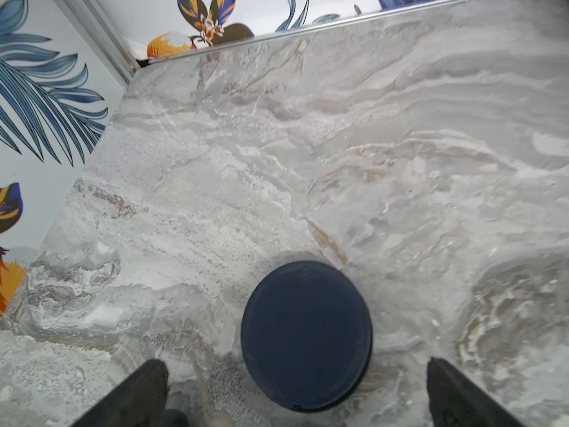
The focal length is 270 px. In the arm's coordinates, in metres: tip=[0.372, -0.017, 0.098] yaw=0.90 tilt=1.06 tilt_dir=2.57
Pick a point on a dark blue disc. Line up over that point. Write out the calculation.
Dark blue disc: at (306, 335)
Where the gripper would land: (320, 389)
Error right in the image: about -0.006 m
Error up in the image: about 0.026 m
Image right, in the arm's axes = (cos(yaw), sin(yaw)) = (cos(0.90), sin(0.90)) = (0.622, 0.783)
Image up, in the arm's axes = (-sin(yaw), cos(yaw)) = (-0.783, 0.622)
Move = error right * image right + error up * image up = -0.006 * (0.622, 0.783) + 0.026 * (-0.783, 0.622) = (-0.024, 0.011) m
New position = tip + move = (0.372, -0.017) + (-0.024, 0.011) = (0.348, -0.006) m
Distance to move = sqrt((-0.024)^2 + 0.011^2) = 0.026 m
Lined up to begin with (within 0.02 m)? 0.026 >= 0.02, so no
